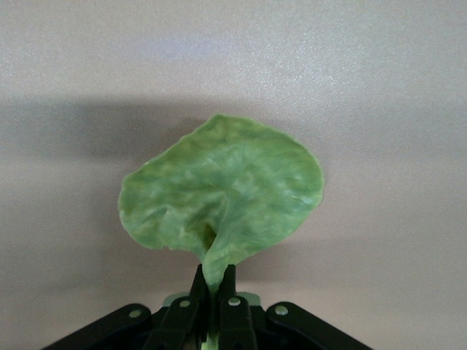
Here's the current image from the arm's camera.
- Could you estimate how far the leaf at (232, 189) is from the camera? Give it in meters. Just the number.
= 0.138
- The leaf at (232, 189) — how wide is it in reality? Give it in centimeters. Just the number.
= 8.9
